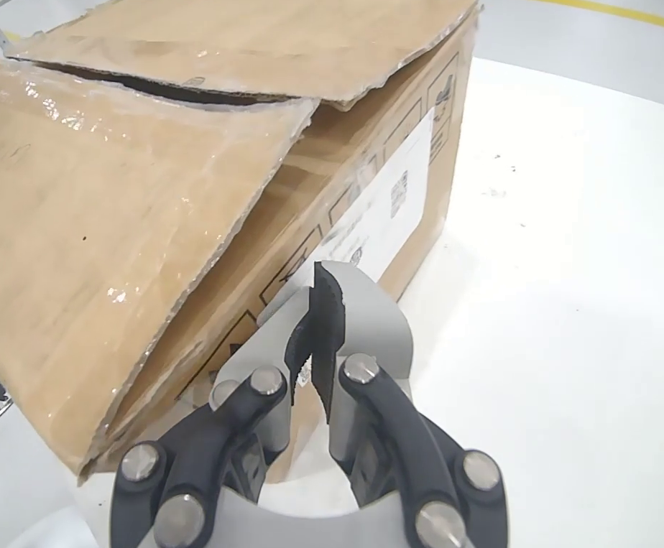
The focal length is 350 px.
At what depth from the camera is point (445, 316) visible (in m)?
0.25

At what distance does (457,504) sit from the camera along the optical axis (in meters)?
0.06

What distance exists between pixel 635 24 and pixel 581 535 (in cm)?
208.8

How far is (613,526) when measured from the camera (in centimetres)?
16.9

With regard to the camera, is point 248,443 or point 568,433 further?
point 568,433

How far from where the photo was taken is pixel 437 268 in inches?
10.68

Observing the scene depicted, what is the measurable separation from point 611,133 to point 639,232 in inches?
4.53

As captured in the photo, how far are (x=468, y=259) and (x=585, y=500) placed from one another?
0.546 feet

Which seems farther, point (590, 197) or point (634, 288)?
point (590, 197)

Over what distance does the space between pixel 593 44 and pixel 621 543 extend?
1.85 m

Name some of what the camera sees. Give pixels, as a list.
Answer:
- white label [406,199]

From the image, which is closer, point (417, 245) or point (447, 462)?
point (447, 462)

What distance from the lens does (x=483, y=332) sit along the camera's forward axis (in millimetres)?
237

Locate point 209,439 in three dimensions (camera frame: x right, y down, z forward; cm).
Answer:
(-2.6, 3.4, 6.8)

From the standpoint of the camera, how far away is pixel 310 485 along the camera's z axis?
20.2 centimetres

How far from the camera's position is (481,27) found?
156.9 cm

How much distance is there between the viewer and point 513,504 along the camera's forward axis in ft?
0.60

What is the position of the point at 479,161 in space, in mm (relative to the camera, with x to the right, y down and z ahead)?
(133, -102, 322)
